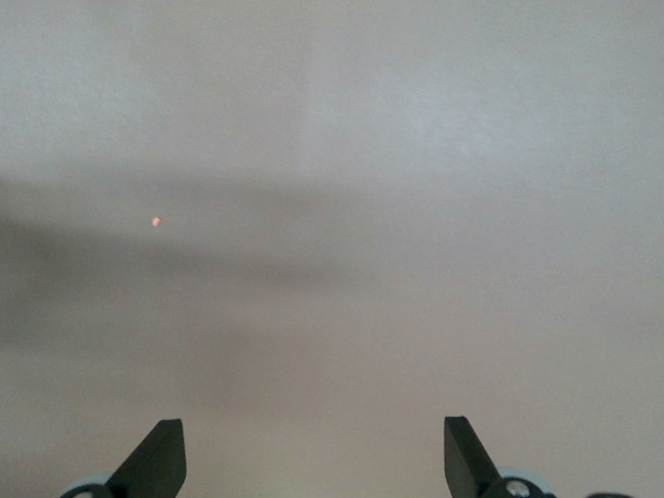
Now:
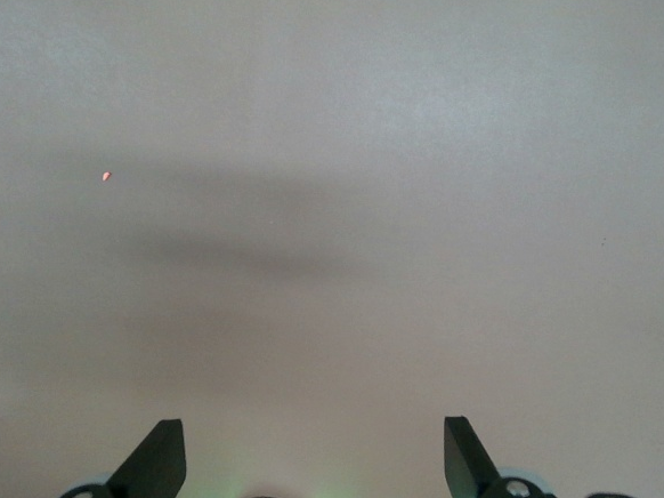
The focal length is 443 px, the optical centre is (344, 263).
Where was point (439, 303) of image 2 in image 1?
[487, 339]
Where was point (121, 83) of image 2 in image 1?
[170, 132]
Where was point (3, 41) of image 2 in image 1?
[62, 97]
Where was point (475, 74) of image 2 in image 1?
[520, 112]
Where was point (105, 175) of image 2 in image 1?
[154, 220]
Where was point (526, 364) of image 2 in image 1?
[578, 400]
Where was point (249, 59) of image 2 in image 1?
[295, 105]
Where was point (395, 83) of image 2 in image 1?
[440, 124]
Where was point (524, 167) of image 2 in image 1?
[572, 202]
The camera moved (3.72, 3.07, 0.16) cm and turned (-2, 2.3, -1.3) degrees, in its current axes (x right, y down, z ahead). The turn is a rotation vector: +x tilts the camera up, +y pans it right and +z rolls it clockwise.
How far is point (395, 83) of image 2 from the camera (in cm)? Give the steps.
In image 1: (440, 124)
Lens distortion: small
With the camera's turn undone = (440, 124) rotated by (2, -2.3, 1.3) degrees = (426, 110)
Disparity in x = 426 - 395 = 31 px
Pixels from centre = 426 - 344 = 82 px
Depth = (focal length * move right - pixels from centre * move ahead) / disparity = (443 * 3.72 - 82 * 0.16) / 31 = (1647.96 - 13.12) / 31 = 1634.84 / 31 = 52.7 cm
